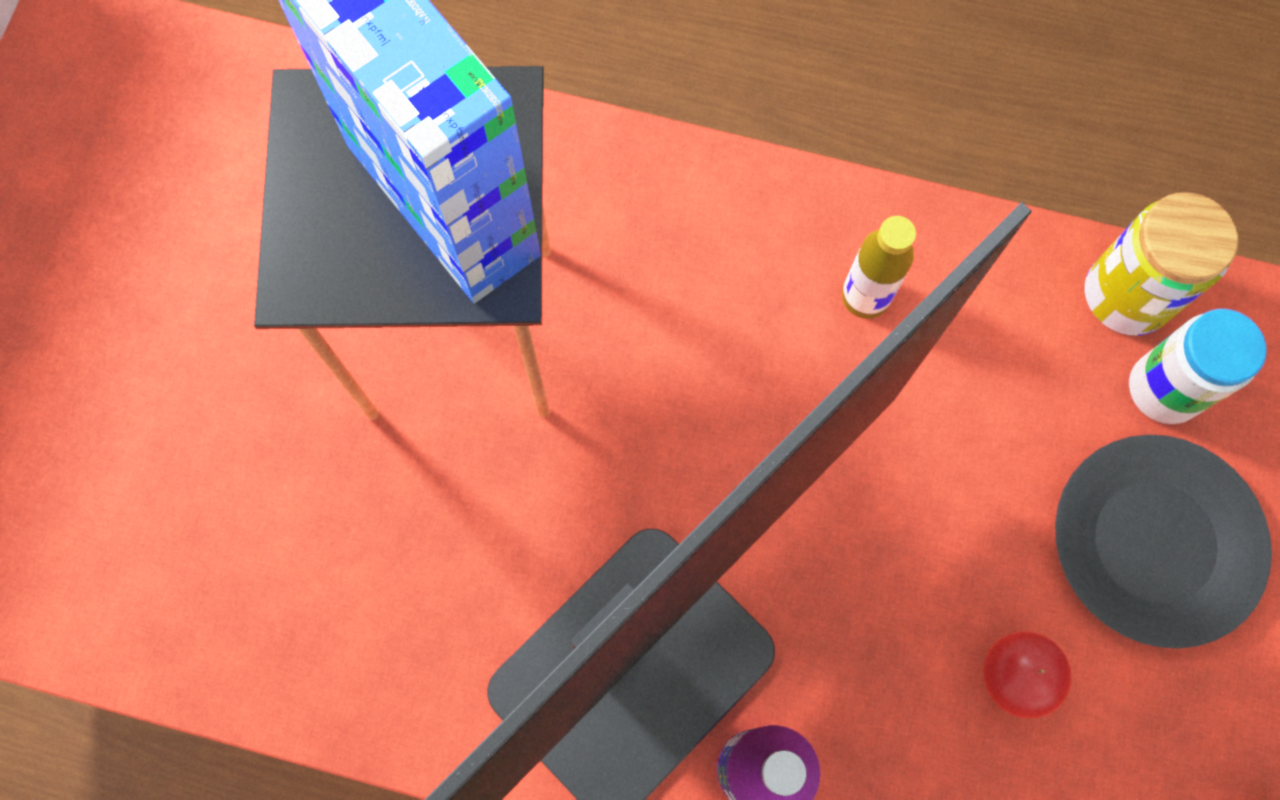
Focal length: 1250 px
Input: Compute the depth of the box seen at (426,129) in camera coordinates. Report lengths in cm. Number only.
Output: 66.8
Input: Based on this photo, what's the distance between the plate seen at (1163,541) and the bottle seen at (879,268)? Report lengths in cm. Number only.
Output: 36.5
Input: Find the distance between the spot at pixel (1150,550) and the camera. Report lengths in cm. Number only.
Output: 113.9
